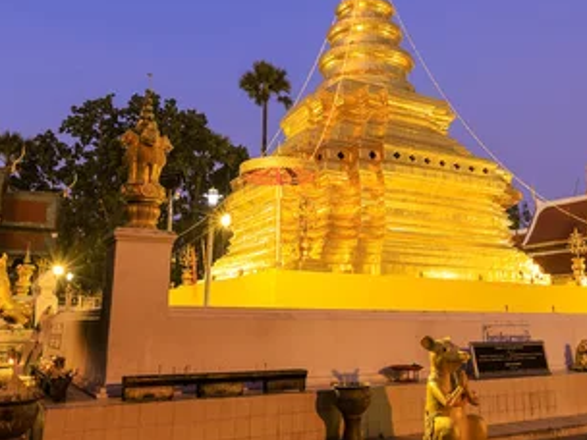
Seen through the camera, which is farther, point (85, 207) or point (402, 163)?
point (85, 207)

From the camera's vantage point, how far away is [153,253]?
814cm

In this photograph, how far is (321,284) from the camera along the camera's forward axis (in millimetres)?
11402

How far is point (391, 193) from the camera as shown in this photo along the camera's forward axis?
14983 millimetres

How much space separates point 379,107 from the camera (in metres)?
16.8

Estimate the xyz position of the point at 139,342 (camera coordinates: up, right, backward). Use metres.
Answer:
(-1.49, -1.87, -8.18)

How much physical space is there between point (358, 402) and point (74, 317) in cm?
548

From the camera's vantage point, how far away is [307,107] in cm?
1781

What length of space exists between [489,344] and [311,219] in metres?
5.87

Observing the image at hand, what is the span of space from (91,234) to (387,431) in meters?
30.1

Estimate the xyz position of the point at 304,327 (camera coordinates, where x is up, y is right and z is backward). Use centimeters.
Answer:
(-155, 18, -945)

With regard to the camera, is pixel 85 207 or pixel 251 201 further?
pixel 85 207

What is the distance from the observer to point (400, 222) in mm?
14752

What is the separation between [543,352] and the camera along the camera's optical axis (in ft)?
33.9

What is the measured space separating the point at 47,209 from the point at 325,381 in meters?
29.5

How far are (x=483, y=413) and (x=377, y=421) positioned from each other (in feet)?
5.83

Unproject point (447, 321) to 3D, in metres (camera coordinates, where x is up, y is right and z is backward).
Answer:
(-1.67, 2.56, -10.51)

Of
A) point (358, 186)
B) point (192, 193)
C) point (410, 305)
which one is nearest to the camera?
point (410, 305)

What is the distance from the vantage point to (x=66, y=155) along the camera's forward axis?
41.8 metres

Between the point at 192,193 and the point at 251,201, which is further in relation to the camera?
the point at 192,193

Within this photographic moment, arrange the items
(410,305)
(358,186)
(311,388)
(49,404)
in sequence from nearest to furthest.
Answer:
(49,404) → (311,388) → (410,305) → (358,186)

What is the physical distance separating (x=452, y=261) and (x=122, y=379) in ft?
30.0

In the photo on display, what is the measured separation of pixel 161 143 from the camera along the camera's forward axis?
8928mm
